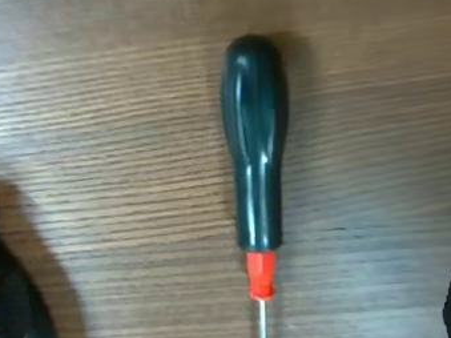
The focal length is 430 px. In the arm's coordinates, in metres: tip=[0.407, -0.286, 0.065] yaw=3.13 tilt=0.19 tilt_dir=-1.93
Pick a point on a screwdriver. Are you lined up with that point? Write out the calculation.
Screwdriver: pixel (256, 163)
Going straight down, the gripper lands at: (226, 175)
Gap right in the picture ≈ 0.010 m
Gap up in the picture ≈ 0.011 m
Picture right, in the arm's axes = (cos(yaw), sin(yaw)) = (cos(3.13), sin(3.13)) = (-1.000, 0.012)
Picture up, in the arm's axes = (-sin(yaw), cos(yaw)) = (-0.012, -1.000)
Move = gap right × picture right + gap up × picture up = 0.010 × (-1.000, 0.012) + 0.011 × (-0.012, -1.000) = (-0.010, -0.011) m
Goal = tip + move = (0.407, -0.286) + (-0.010, -0.011) = (0.397, -0.297) m
Length of the move = √((-0.010)² + (-0.011)²) = 0.015 m
Lined up (within 0.02 m)? 0.015 < 0.02, so yes
